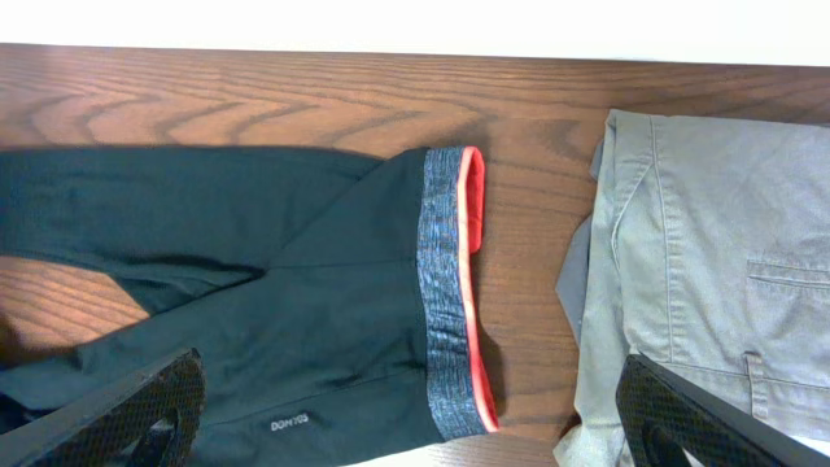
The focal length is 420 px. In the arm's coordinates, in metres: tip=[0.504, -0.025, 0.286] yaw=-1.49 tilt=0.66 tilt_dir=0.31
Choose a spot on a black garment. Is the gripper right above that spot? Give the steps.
Black garment: pixel (287, 252)
Where the gripper would land: (467, 339)
Error right in the image: about -0.179 m
Error up in the image: about 0.081 m
Image right, in the arm's axes = (cos(yaw), sin(yaw)) = (cos(-1.49), sin(-1.49)) = (0.081, -0.997)
Image up, in the arm's axes = (-sin(yaw), cos(yaw)) = (0.997, 0.081)
Move = error right * image right + error up * image up = -0.179 * (0.081, -0.997) + 0.081 * (0.997, 0.081) = (0.066, 0.185) m
New position = tip + move = (0.504, -0.025) + (0.066, 0.185) = (0.570, 0.160) m
Length of the move = sqrt(0.066^2 + 0.185^2) = 0.196 m
Lined up (within 0.02 m)? 0.196 >= 0.02, so no
